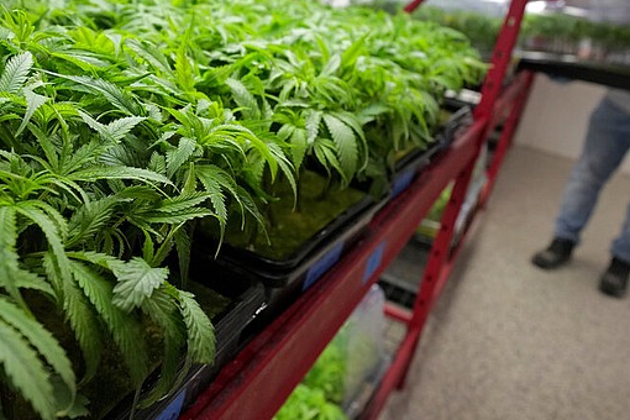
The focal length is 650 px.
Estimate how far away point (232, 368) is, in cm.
80.4
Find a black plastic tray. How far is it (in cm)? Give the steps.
Position in the image: (302, 260)
Edge pixels: (261, 281), (376, 209)
Apparent span = sqrt((376 - 261)**2 + (281 - 209)**2) = 136 px
Actual span ~ 18.8 cm
Depth = focal length * actual span / apparent span = 650 * 18.8 / 136 = 89.9 cm
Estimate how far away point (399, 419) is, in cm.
185.4
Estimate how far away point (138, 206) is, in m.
0.669
